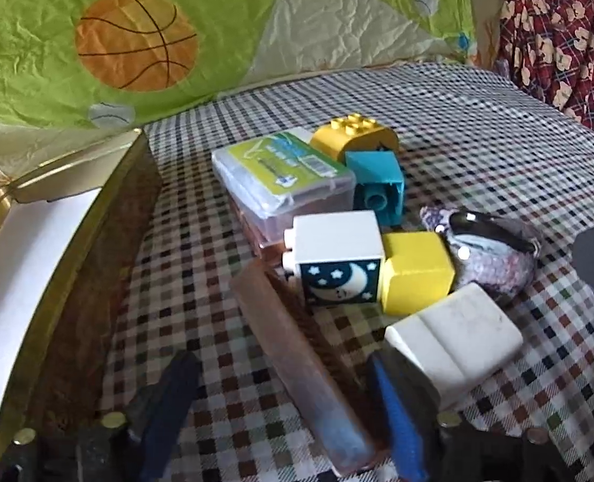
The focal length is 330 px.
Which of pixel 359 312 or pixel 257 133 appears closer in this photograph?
pixel 359 312

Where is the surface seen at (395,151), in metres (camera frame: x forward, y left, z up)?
(0.226, -0.072, 0.067)

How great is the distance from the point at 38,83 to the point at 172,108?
0.202 metres

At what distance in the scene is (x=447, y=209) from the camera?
14.4 cm

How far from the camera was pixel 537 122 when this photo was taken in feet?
1.029

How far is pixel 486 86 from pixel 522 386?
0.509 meters

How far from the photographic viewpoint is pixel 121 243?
173mm

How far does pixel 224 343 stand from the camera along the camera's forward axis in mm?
137

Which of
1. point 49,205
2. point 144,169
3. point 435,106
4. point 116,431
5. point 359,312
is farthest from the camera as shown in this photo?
point 435,106

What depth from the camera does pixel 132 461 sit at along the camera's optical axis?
5.7 cm

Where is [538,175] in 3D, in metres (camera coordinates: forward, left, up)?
(0.220, -0.210, 0.063)

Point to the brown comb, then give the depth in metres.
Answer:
(300, 361), 0.100 metres

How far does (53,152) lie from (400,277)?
19.07 inches

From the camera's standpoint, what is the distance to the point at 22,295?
0.555 feet

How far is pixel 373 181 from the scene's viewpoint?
16.8cm

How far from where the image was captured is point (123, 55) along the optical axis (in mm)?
318

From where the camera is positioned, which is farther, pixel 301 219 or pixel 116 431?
pixel 301 219

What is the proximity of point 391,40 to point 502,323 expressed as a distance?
522 mm
